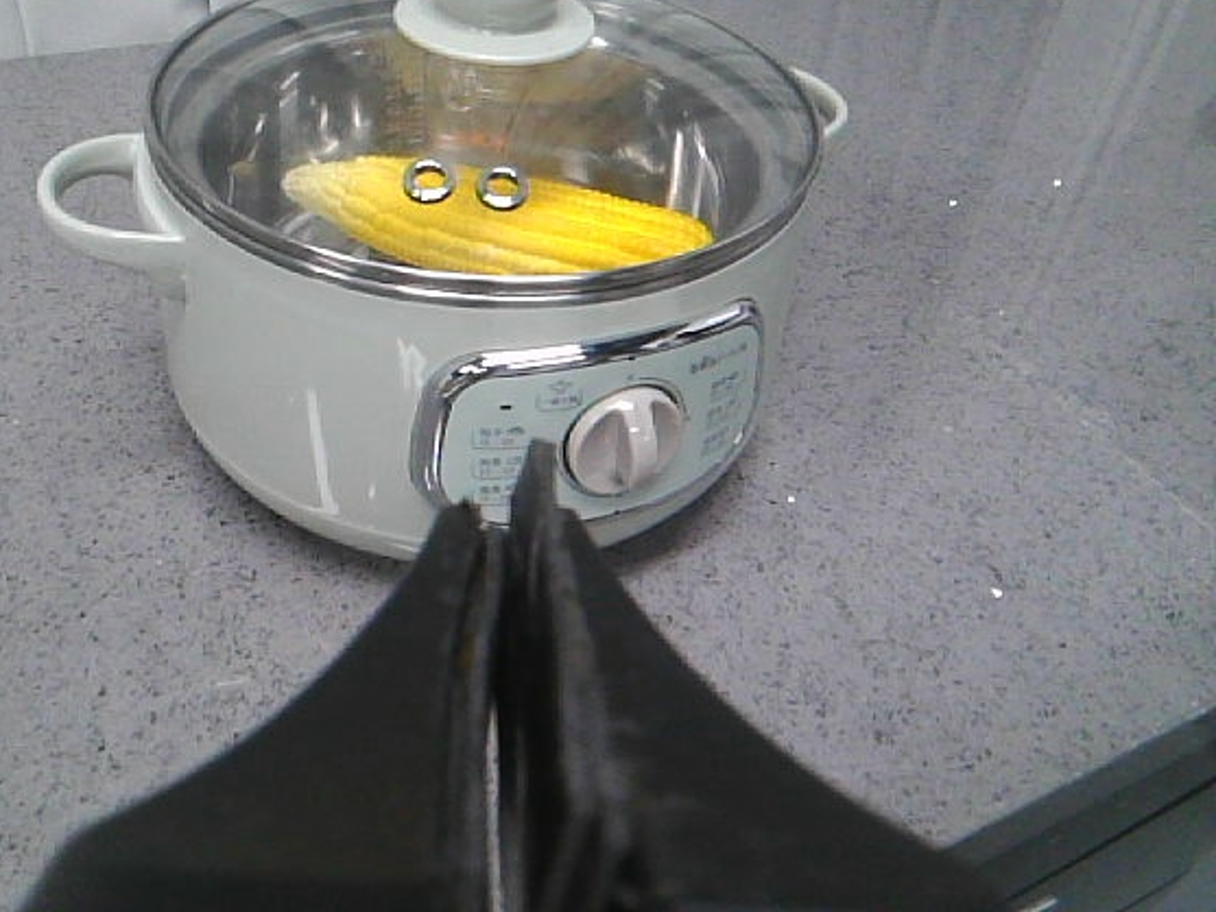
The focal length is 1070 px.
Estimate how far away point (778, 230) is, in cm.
34.4
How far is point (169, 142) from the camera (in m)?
0.350
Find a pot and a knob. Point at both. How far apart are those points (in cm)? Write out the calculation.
Pot: at (370, 389), depth ≈ 32.1 cm
Knob: at (627, 437), depth ≈ 32.0 cm
Difference across the image ≈ 7.9 cm
Depth difference = 32.1 - 32.0 = 0.1 cm
Total distance = √(difference across the image² + depth difference²) = √(7.9² + 0.1²) = 7.9 cm
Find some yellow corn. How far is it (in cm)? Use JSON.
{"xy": [568, 225], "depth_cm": 40.8}
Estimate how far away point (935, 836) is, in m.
0.327
